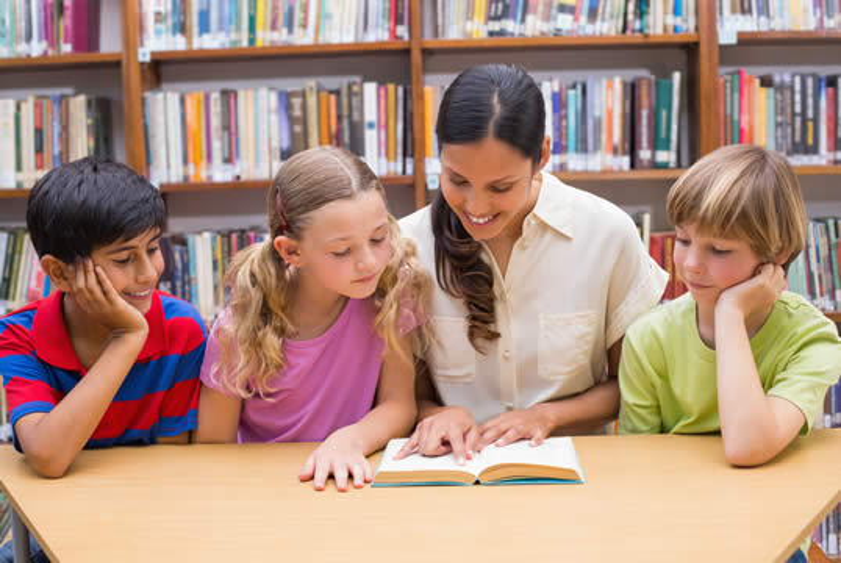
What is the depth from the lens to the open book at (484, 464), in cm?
115.8
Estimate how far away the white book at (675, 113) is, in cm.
257.8
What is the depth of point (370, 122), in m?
2.58
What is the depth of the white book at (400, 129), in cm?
258.2
